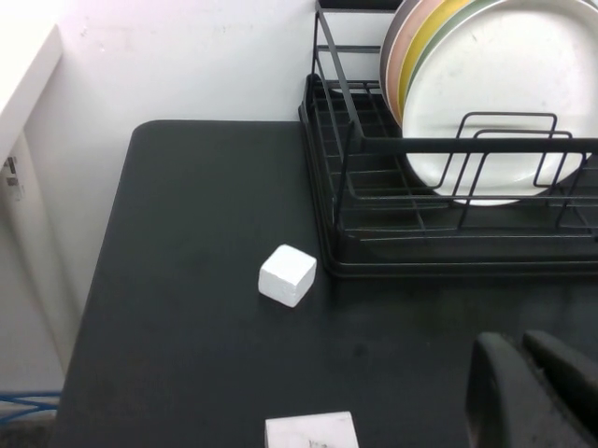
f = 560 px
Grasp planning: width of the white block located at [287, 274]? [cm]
4 cm
